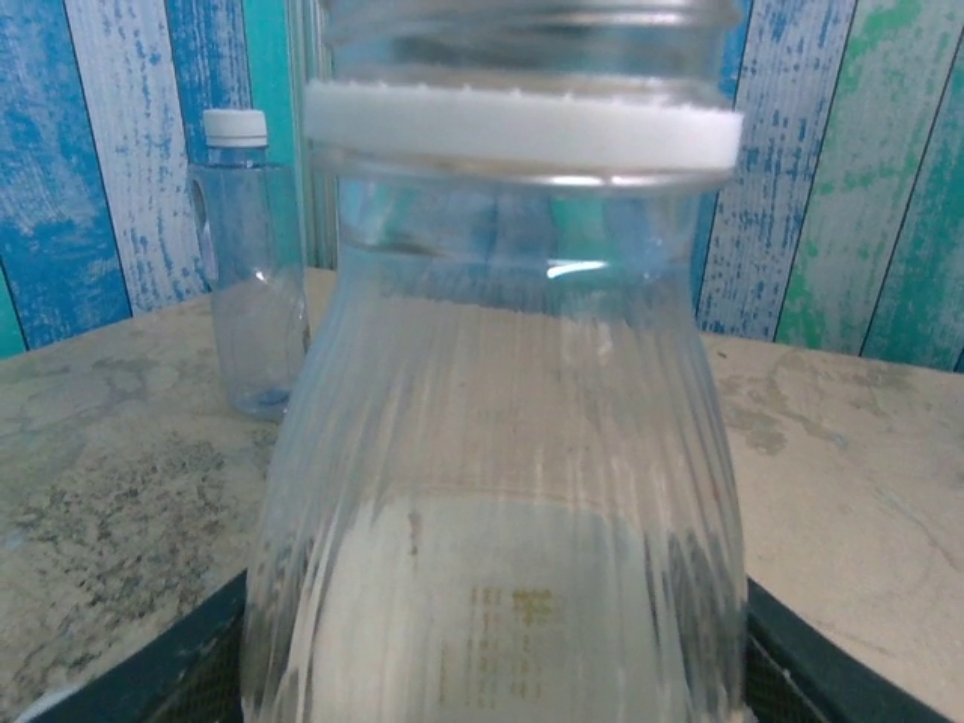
the short bottle at (243,195) breadth (millimeters): 56
the short bottle at (243,195) end-to-end length (millimeters): 180
the white cap at (229,128) depth from viewpoint (millimeters): 310
camera-to-short bottle at (243,195) distance (millimeters): 318
